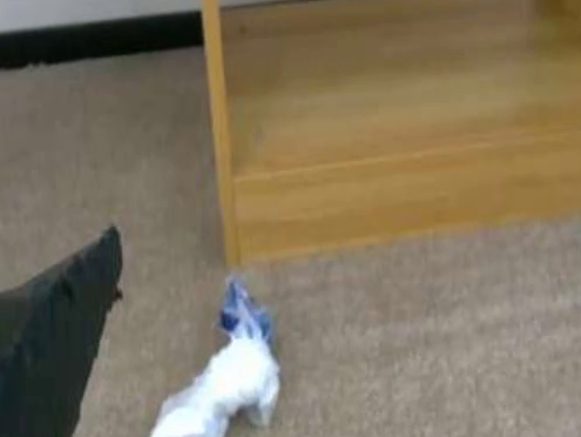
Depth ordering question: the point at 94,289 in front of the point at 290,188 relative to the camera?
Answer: Yes
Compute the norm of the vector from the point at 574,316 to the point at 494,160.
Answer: 153mm
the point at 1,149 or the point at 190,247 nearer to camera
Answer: The point at 190,247
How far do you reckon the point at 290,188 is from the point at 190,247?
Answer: 143mm
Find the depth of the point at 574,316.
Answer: 569mm
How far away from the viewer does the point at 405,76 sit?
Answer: 737mm
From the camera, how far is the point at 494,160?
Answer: 635mm
